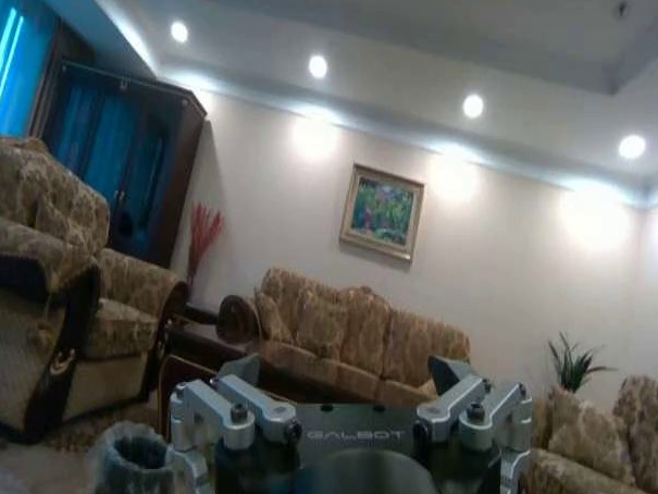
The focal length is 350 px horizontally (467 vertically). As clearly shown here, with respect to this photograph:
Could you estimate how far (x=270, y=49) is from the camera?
140.24 inches

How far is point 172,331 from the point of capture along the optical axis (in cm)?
165.4

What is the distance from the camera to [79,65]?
3.773 metres

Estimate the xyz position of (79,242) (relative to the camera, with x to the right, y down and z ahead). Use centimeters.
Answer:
(-151.6, -2.3, 211.6)

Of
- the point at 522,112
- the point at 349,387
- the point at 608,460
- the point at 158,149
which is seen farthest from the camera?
the point at 158,149

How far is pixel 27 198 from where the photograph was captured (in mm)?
1895

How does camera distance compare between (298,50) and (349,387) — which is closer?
(349,387)

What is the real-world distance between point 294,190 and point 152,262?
5.179 feet

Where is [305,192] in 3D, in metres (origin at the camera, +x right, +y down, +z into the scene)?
(-0.266, -0.455, 3.885)

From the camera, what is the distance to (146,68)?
411.1 centimetres

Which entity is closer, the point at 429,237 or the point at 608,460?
the point at 608,460

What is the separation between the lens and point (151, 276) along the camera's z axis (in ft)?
7.786

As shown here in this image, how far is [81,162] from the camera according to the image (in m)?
3.735

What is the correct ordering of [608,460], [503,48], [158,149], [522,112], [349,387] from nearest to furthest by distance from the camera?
1. [349,387]
2. [608,460]
3. [503,48]
4. [522,112]
5. [158,149]

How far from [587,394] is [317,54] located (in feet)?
11.513

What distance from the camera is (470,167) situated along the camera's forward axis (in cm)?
376.6

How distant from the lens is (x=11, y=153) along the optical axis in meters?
1.833

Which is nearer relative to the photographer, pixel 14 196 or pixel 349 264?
pixel 14 196

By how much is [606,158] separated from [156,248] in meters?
4.581

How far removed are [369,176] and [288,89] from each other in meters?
1.180

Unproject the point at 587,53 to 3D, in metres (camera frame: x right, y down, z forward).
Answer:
(1.951, -1.091, 2.658)

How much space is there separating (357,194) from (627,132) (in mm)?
2429

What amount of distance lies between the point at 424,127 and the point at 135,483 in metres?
3.547
